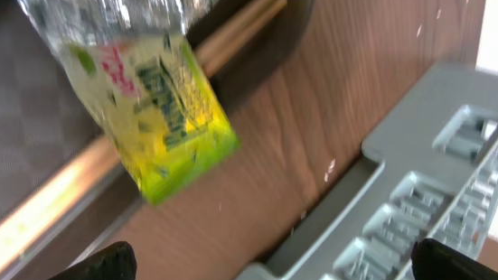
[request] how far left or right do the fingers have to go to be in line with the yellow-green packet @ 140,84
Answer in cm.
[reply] Estimate: 5.7 centimetres left.
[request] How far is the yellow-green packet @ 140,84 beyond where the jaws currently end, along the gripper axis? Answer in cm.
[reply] 5.6 centimetres more.
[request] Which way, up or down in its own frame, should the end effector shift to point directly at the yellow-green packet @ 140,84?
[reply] It's up in the gripper's frame.
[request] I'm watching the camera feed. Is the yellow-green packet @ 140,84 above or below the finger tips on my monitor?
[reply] In the frame, the yellow-green packet @ 140,84 is above the finger tips.
